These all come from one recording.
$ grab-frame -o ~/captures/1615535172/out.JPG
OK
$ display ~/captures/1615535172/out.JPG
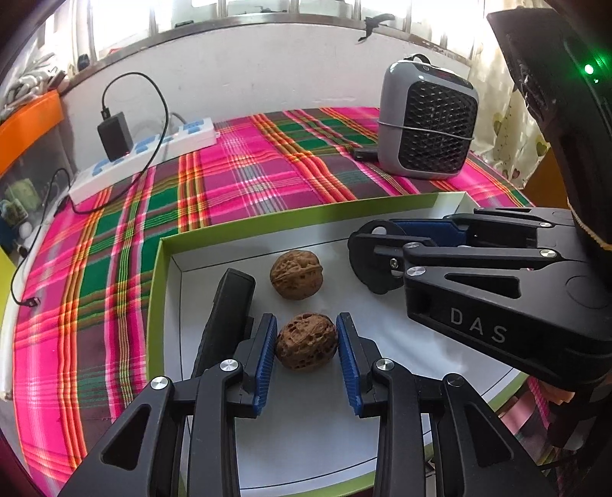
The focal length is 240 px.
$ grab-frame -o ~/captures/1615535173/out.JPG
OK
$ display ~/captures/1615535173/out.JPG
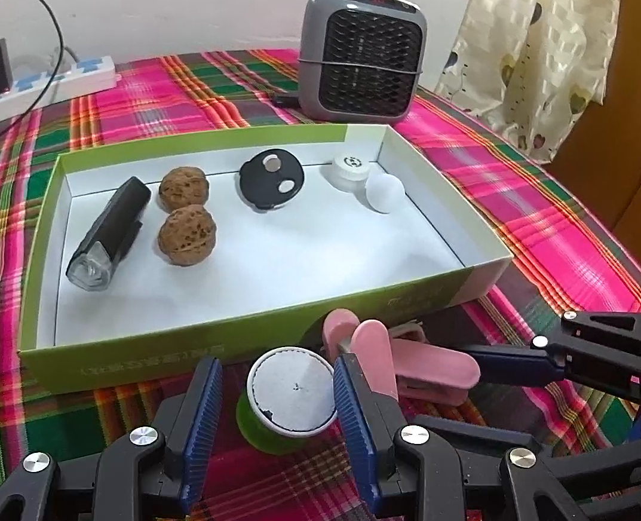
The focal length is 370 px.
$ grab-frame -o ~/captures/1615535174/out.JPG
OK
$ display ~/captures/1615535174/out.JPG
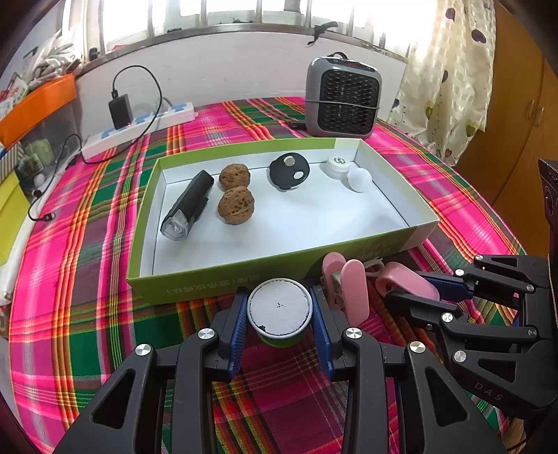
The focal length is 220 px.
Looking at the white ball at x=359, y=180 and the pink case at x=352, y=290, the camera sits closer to the pink case.
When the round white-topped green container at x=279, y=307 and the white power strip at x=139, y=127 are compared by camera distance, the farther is the white power strip.
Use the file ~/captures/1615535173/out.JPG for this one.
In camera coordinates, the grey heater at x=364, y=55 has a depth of 28.9 cm.
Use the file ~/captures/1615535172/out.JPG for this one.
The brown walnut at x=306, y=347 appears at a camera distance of 9.7 cm.
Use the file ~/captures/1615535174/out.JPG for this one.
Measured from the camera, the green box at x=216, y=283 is 12.4 cm away.
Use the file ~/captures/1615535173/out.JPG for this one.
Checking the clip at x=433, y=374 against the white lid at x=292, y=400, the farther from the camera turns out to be the clip.
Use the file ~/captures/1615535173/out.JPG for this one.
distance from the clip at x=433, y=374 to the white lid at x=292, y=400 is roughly 6.3 cm
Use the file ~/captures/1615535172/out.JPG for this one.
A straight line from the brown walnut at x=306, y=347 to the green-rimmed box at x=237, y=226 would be 8.1 cm long.
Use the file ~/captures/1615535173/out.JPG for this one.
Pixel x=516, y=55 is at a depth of 62.2 cm.
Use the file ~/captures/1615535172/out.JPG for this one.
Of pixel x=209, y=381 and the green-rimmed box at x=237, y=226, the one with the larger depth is the green-rimmed box at x=237, y=226.
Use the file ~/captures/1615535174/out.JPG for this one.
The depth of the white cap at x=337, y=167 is 21.8 cm.
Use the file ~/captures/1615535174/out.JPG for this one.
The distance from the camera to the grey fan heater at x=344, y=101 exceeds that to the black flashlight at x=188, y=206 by 9.5 cm.
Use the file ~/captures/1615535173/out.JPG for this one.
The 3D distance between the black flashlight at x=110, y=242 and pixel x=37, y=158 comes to 16.8 cm.
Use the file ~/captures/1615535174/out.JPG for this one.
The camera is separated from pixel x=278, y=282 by 11.4 cm.
